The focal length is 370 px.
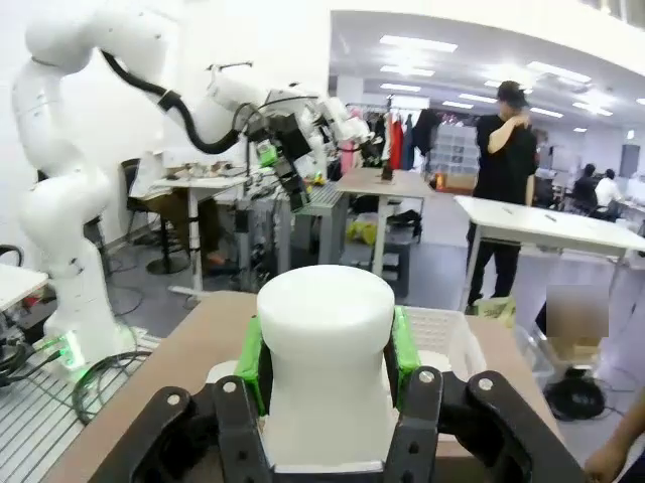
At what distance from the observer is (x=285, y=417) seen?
4.78 inches

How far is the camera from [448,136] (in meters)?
5.518

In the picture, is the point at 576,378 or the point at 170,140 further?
the point at 170,140

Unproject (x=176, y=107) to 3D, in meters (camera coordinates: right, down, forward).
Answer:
(-0.249, -0.260, 0.591)

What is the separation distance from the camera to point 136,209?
3.328m

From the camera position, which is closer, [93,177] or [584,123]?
[93,177]

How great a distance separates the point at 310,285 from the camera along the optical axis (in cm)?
13.5

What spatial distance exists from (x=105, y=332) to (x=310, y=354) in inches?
29.03

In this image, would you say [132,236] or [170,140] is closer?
[170,140]

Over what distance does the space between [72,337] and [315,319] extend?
72.6 cm

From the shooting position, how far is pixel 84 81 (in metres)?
2.449

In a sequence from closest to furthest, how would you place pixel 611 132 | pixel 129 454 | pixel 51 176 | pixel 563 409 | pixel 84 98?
pixel 129 454
pixel 51 176
pixel 563 409
pixel 84 98
pixel 611 132

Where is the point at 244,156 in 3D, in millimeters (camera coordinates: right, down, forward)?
(-531, -714, 2630)

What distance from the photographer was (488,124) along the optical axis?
1.939 meters

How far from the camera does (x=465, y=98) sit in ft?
16.629

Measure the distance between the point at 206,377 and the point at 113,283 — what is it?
2674 mm

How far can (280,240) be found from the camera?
274.6 cm

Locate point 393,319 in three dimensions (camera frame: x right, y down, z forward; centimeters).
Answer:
(2.9, 2.5, 13.3)

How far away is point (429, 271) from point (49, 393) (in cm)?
320.0

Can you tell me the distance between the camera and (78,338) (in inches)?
24.72

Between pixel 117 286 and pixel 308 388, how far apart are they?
9.963ft

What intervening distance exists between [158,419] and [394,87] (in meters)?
5.847

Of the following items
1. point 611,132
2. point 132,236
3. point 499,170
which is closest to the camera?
point 499,170
